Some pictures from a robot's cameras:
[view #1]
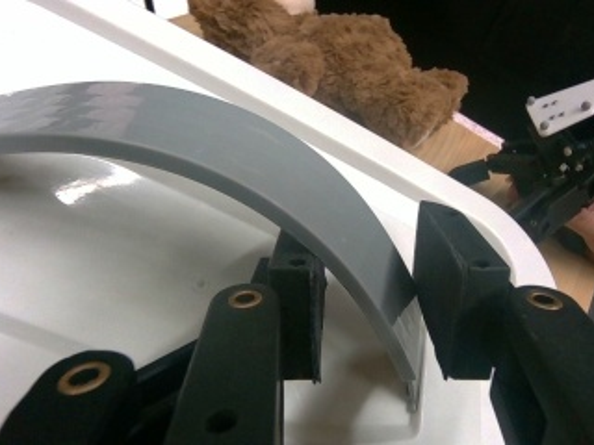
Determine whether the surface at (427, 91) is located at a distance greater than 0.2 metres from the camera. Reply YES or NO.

YES.

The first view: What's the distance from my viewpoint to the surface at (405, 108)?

About 0.311 metres.

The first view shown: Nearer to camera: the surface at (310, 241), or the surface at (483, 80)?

The surface at (310, 241).

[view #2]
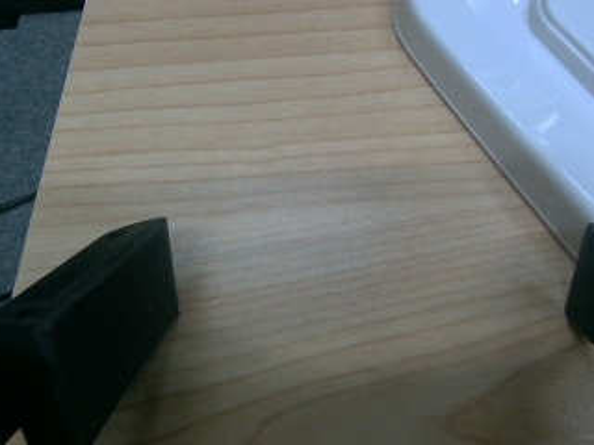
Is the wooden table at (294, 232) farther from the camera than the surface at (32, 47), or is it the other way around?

The surface at (32, 47).

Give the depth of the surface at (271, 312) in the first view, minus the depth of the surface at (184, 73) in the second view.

-0.066 metres.

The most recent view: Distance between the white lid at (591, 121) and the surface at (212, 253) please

About 0.111 metres.

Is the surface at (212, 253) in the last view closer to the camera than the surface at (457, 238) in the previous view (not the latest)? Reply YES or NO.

NO.

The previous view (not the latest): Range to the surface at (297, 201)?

About 0.079 metres.

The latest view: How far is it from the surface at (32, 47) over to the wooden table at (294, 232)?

About 1.269 metres.

